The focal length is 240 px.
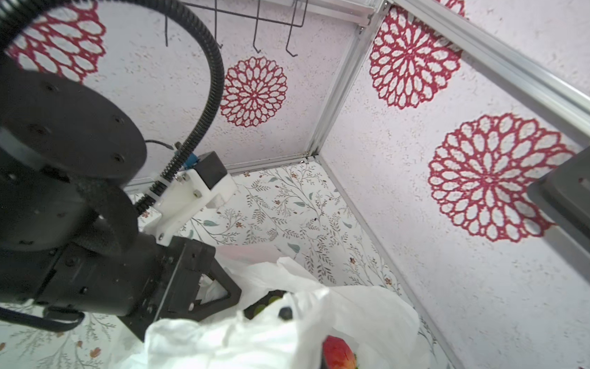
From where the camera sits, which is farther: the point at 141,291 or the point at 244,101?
the point at 244,101

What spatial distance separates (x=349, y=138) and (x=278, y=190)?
24.7cm

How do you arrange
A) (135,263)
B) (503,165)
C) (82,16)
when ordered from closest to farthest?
1. (135,263)
2. (82,16)
3. (503,165)

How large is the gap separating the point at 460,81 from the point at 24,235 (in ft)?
1.833

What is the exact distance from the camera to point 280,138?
70.3cm

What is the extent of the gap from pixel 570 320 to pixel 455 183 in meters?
0.248

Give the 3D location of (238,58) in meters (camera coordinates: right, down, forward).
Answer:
(-0.113, -0.235, 0.472)

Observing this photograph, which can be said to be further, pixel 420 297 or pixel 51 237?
pixel 420 297

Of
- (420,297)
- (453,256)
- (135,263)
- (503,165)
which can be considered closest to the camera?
(135,263)

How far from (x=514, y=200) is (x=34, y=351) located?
0.740 metres

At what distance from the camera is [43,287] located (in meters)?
0.128

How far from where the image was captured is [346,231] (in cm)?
59.9

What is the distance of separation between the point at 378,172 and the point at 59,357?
65.4 centimetres

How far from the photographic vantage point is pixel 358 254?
56.8 cm

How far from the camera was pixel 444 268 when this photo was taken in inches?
19.78

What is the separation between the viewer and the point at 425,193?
51.0 cm

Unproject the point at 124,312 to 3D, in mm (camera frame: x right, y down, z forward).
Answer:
(-120, 84, 163)

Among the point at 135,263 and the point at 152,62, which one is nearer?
the point at 135,263

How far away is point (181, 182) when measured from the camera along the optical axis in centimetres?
21.3

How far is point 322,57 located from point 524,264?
0.547m

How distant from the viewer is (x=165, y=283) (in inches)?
6.47

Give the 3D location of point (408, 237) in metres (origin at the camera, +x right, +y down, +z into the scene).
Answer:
(0.272, 0.119, 0.562)

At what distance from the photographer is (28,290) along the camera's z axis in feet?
0.405
